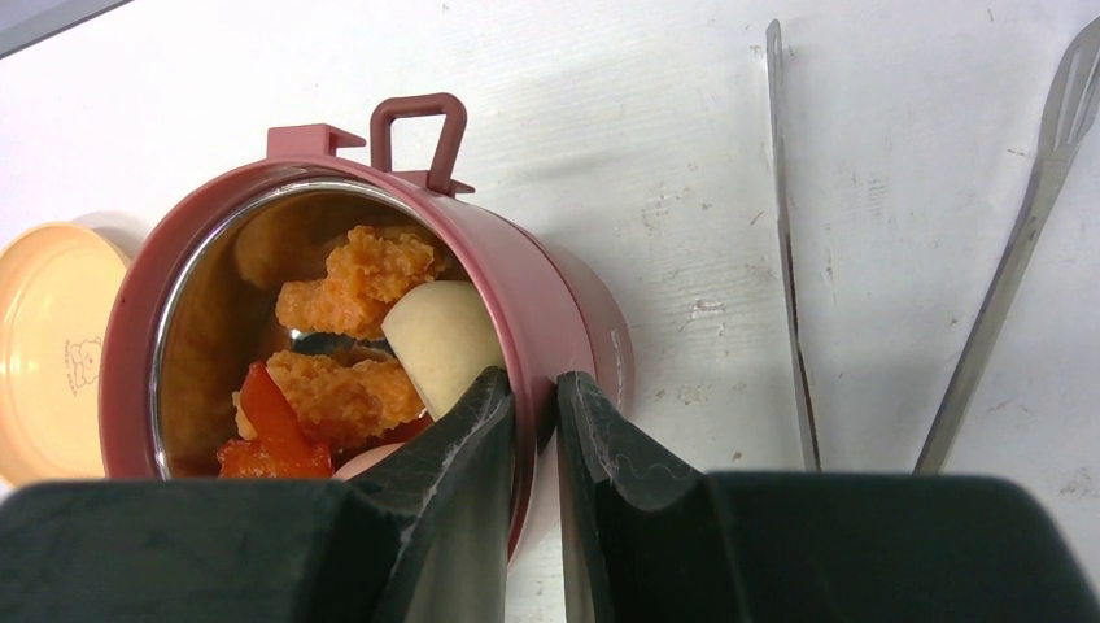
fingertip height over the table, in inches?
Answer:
approx. 5.7 in
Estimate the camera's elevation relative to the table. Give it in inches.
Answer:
approx. 11.3 in
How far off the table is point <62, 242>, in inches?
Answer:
approx. 0.6 in
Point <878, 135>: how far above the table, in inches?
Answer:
approx. 0.0 in
